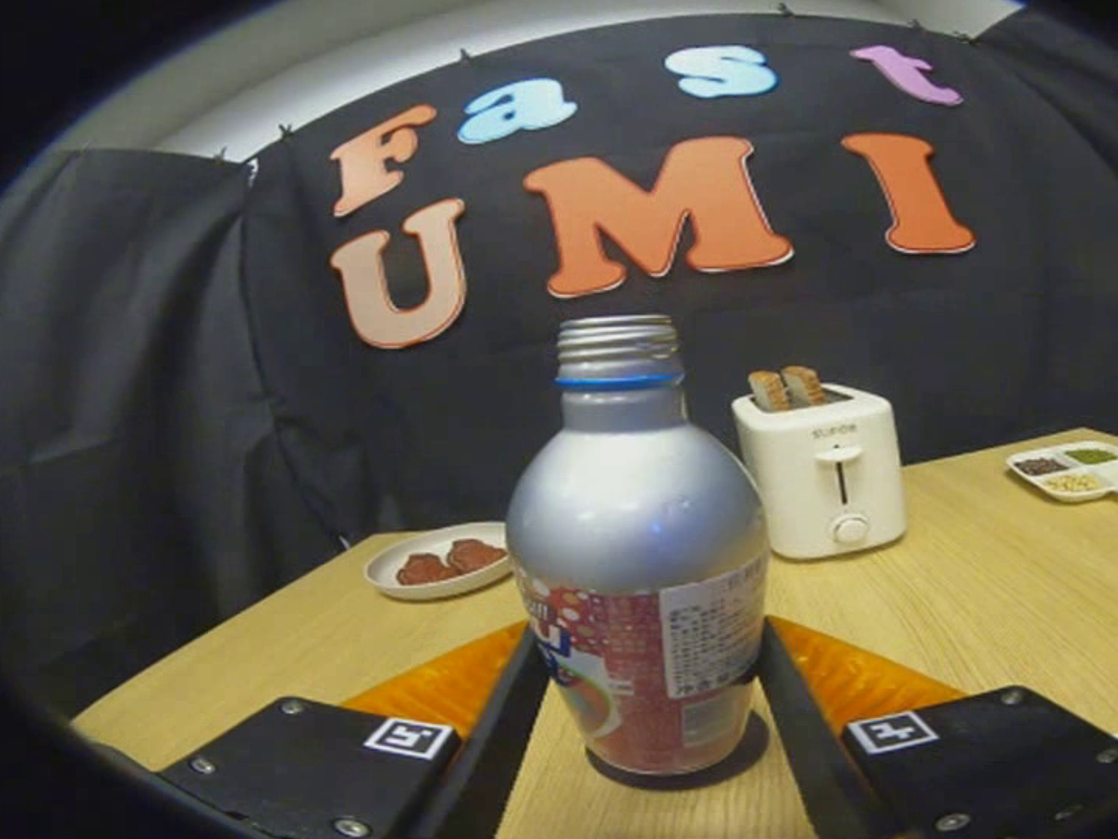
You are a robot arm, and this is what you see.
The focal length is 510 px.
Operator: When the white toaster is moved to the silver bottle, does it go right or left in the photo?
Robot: left
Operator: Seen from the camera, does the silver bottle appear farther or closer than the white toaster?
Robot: closer
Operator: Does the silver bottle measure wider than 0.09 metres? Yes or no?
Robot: no
